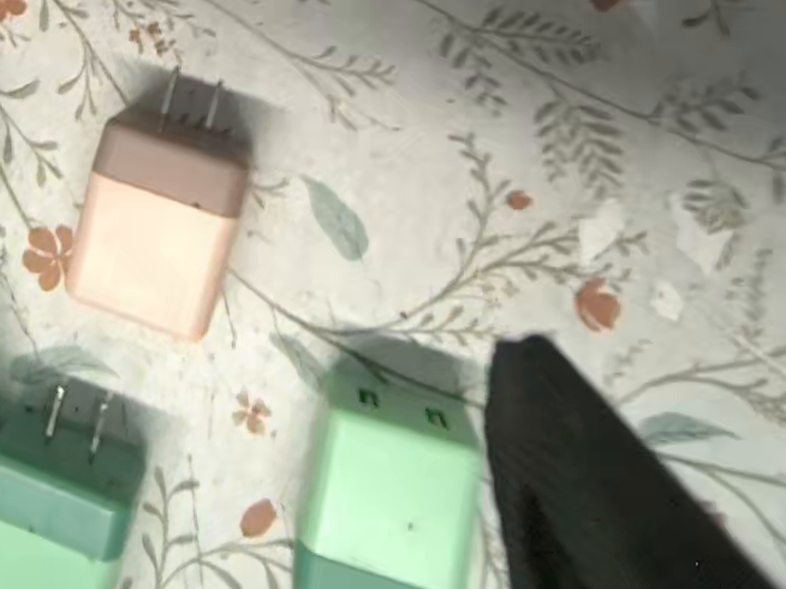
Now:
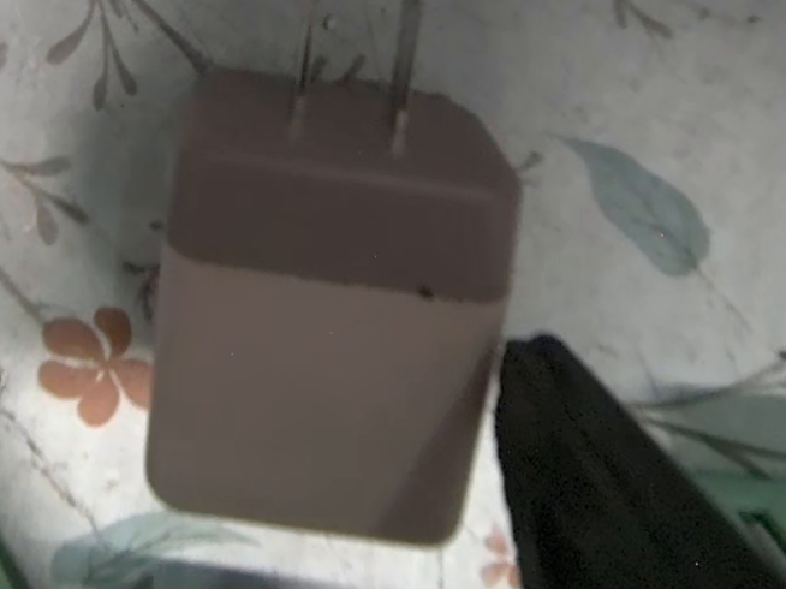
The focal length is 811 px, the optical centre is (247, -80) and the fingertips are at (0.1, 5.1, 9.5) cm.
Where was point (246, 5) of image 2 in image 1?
[154, 80]
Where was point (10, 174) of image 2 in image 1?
[28, 146]
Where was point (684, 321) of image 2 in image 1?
[352, 286]
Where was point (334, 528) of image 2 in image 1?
[145, 320]
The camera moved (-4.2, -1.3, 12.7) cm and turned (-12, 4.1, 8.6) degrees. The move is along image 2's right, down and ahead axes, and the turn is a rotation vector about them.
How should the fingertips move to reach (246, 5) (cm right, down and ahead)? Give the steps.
Same point in image 1: (154, 80)
Lens distortion: small
With the camera's turn undone = (154, 80) rotated by (12, -4.1, -8.6) degrees = (109, -74)
Parallax in x = 109 - 246 = -137 px
Pixels from centre = 109 - 247 = -138 px
Depth = (focal length * move right - pixels from centre * move ahead) / parallax = (811 * (-4.2) - (-138) * 12.7) / (-137) = (-3406.2 - (-1752.6)) / (-137) = -1653.6 / (-137) = 12.1 cm
Right of the camera = (x - centre x) * depth / focal length = (246 - 247) * 12.1 / 811 = 0.0 cm
Down from the camera = (y - centre y) * depth / focal length = (5 - (-80)) * 12.1 / 811 = 1.3 cm
Offset = (right, down, depth) - fingertips = (0.0, 1.3, 12.1) - (0.1, 5.1, 9.5) = (-0.1, -3.8, 2.6) cm
Between the fingers? no
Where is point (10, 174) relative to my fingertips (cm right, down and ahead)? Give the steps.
Same point in image 1: (28, 146)
Lens distortion: small
With the camera's turn undone = (28, 146) rotated by (12, -4.1, -8.6) degrees = (-2, 7)
Parallax in y = 7 - 174 = -167 px
Pixels from centre = 7 - (-80) = 87 px
Depth = (focal length * move down - pixels from centre * move ahead) / parallax = (811 * (-1.3) - 87 * 12.7) / (-167) = (-1054.3 - 1104.9) / (-167) = -2159.2 / (-167) = 12.9 cm
Right of the camera ~ -3.8 cm
Down from the camera ~ 3.8 cm
Offset = (right, down, depth) - fingertips = (-3.8, 3.8, 12.9) - (0.1, 5.1, 9.5) = (-3.9, -1.3, 3.4) cm
Between the fingers? no
